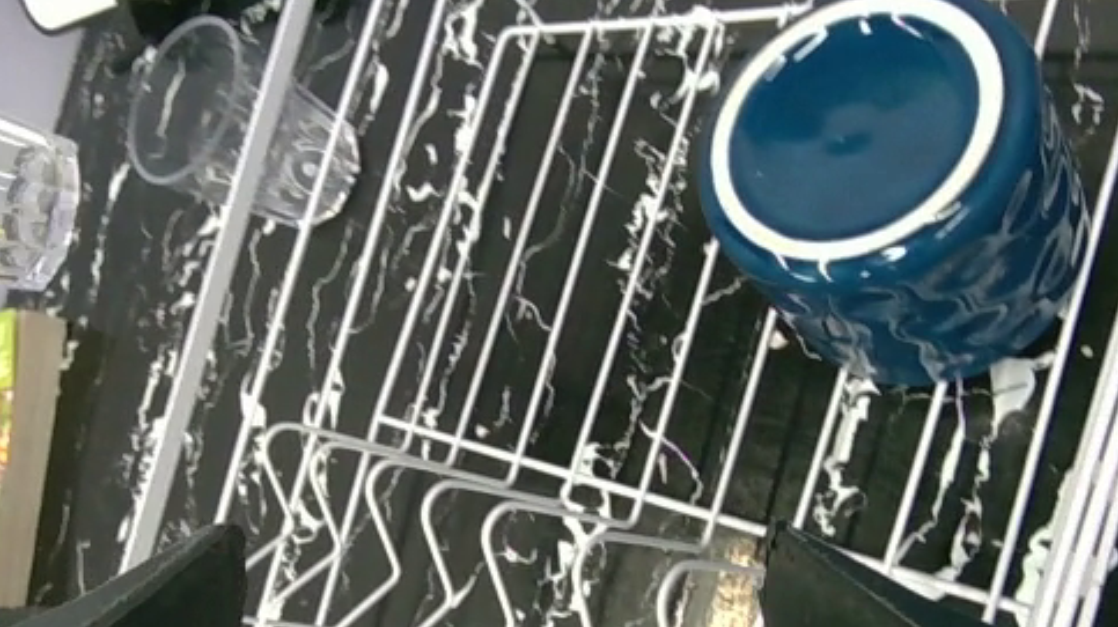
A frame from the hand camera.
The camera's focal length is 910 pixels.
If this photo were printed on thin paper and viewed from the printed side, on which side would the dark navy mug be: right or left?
right

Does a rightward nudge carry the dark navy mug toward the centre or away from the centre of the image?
away from the centre

